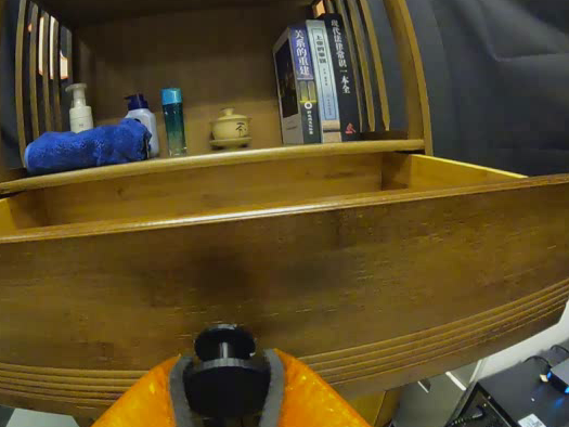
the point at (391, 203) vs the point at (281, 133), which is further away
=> The point at (281, 133).
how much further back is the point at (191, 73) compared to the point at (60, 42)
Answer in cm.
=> by 16.8 cm
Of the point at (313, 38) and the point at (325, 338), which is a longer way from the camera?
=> The point at (313, 38) is further away.
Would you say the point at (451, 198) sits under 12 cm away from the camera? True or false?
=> False
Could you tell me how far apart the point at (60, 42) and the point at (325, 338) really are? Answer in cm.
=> That's roughly 71.5 cm.
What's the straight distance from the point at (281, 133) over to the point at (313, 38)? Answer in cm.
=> Looks like 25.7 cm.
